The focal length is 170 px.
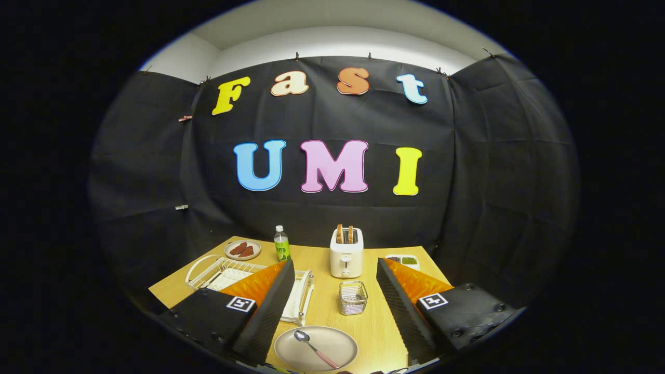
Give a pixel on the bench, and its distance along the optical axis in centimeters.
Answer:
[322, 306], 43.1 centimeters

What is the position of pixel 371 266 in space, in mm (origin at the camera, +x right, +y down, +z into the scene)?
(148, 359, 664)

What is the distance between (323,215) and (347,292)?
52.3 centimetres

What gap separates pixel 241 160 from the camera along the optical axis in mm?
861

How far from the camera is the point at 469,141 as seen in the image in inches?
30.48

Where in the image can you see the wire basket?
(353,297)

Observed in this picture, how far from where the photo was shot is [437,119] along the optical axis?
87.9 cm

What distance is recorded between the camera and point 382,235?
93.9 cm

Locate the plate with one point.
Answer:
(340, 340)

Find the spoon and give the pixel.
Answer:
(315,349)

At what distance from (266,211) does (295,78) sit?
976mm

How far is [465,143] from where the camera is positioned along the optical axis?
32.08 inches

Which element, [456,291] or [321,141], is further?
[321,141]

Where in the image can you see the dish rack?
(218, 272)

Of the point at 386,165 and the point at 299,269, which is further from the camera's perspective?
the point at 386,165

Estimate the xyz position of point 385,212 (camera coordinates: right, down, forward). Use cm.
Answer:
(27.2, 11.6, 92.1)

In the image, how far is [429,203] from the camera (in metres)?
0.933

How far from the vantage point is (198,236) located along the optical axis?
2.905ft

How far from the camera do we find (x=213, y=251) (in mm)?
698

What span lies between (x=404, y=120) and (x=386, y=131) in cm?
16.3

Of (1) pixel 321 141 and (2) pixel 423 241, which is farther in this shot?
(2) pixel 423 241

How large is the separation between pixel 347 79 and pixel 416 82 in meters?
0.500
